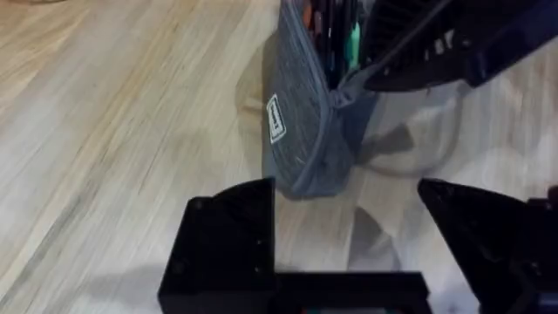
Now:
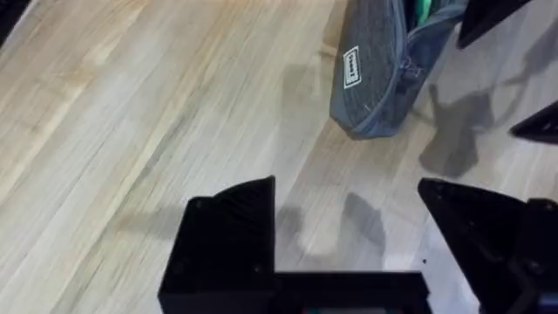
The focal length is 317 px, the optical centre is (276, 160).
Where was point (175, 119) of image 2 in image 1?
[70, 200]
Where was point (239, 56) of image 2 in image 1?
[152, 118]
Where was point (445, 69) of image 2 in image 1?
[387, 115]
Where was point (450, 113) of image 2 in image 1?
[399, 163]
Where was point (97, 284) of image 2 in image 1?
out of view
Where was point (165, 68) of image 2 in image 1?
[59, 140]
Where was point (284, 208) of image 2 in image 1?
hidden
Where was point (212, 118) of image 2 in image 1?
[118, 194]
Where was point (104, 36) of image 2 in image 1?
out of view
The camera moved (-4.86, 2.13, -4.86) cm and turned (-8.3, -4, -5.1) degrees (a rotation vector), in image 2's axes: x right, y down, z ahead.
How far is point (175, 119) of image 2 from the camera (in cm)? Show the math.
Same point in image 1: (70, 200)
Lens distortion: small
Without the rotation = (70, 200) rotated by (8.3, 4, 5.1) degrees = (100, 137)
Disparity in x = 100 - 175 = -75 px
Pixels from centre = 100 - 276 = -176 px
Depth = (focal length * move right - pixels from centre * move ahead) / disparity = (317 * (-4.86) - (-176) * (-4.86)) / (-75) = (-1540.62 - 855.36) / (-75) = -2395.98 / (-75) = 31.9 cm
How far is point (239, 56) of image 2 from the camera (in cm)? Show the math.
Same point in image 1: (152, 118)
Lens distortion: small
Without the rotation = (152, 118) rotated by (8.3, 4, 5.1) degrees = (180, 62)
Disparity in x = 180 - 239 = -59 px
Pixels from centre = 180 - 276 = -96 px
Depth = (focal length * move right - pixels from centre * move ahead) / disparity = (317 * (-4.86) - (-96) * (-4.86)) / (-59) = (-1540.62 - 466.56) / (-59) = -2007.18 / (-59) = 34.0 cm
